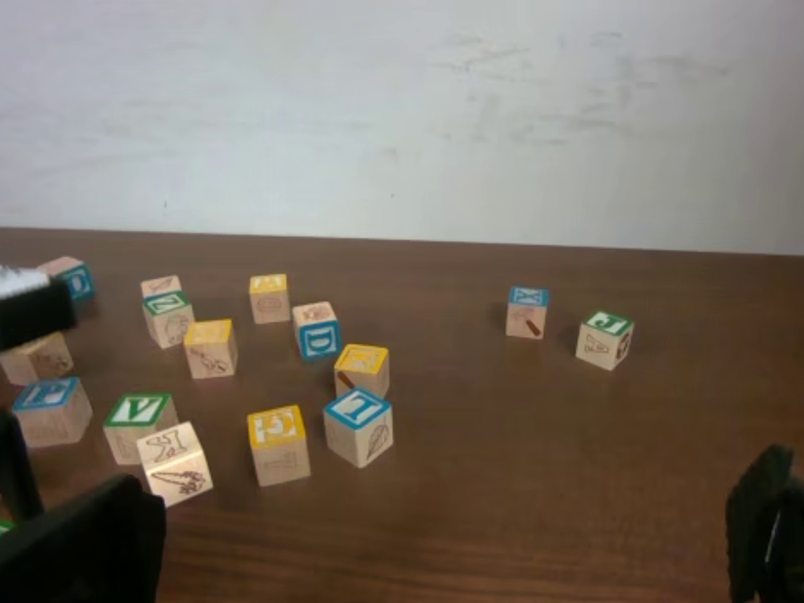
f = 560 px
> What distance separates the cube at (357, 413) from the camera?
About 0.327 meters.
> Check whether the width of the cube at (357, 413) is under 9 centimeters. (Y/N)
Y
